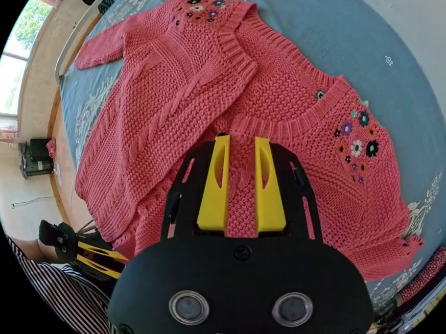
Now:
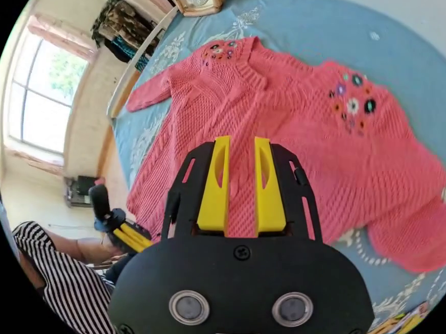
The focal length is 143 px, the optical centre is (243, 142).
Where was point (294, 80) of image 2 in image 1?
[292, 80]
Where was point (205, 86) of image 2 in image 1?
[169, 52]
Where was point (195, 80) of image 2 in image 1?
[157, 42]
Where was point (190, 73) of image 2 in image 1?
[152, 30]
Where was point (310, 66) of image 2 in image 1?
[316, 67]
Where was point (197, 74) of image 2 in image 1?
[161, 33]
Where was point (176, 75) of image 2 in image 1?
[134, 30]
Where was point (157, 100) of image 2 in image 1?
[106, 59]
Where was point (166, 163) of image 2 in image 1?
[113, 148]
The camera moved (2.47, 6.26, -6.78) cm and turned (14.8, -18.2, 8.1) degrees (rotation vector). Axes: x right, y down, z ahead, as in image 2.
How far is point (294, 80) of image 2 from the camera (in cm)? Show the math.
Same point in image 1: (292, 80)
Lens distortion: too large to triangulate
Depth by eye ≈ 25.9 cm
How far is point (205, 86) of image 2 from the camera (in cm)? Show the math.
Same point in image 1: (169, 52)
Lens distortion: too large to triangulate
Depth by eye ≈ 36.4 cm
